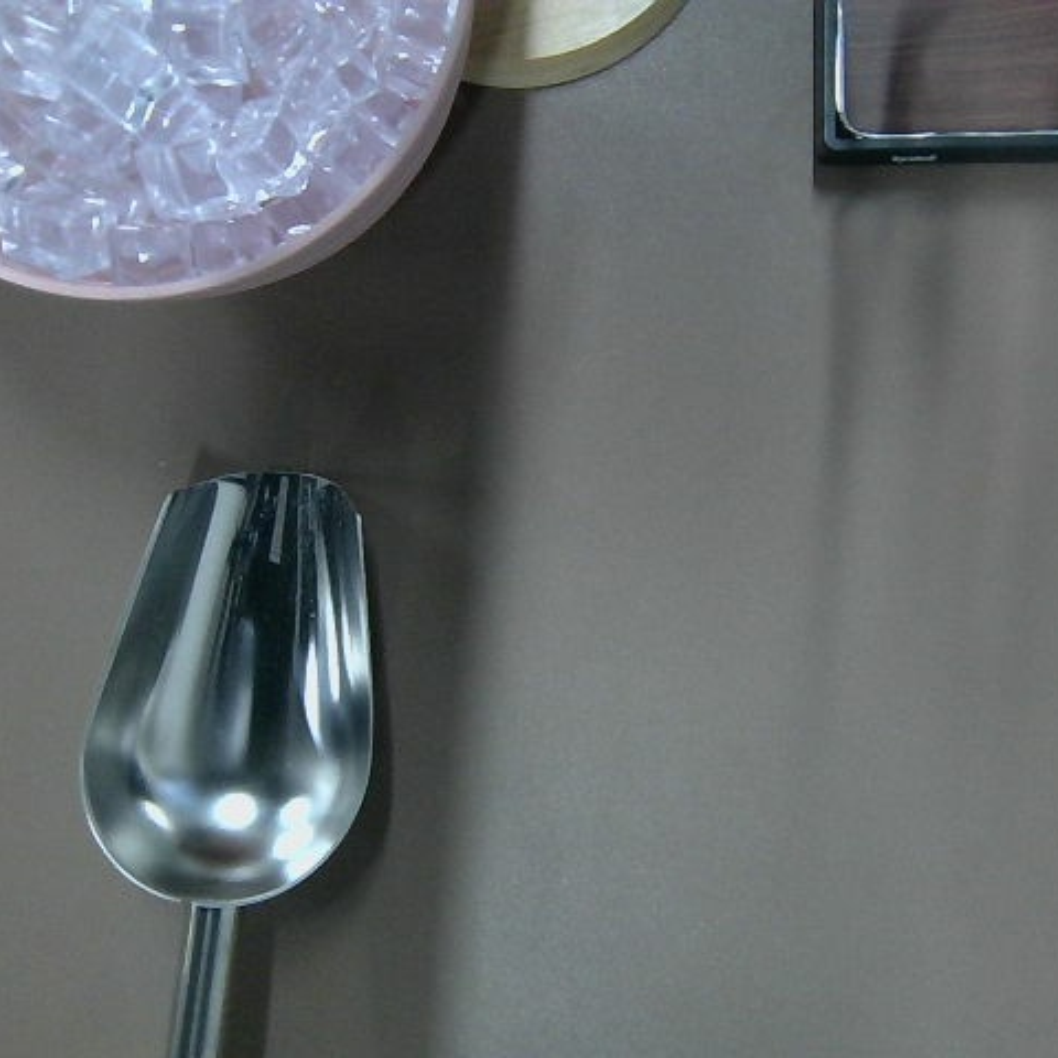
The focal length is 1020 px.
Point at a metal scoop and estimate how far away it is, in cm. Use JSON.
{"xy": [232, 695], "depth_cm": 35.7}
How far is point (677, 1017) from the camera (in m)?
0.378
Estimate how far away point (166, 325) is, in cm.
37.9
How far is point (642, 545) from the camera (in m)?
0.376
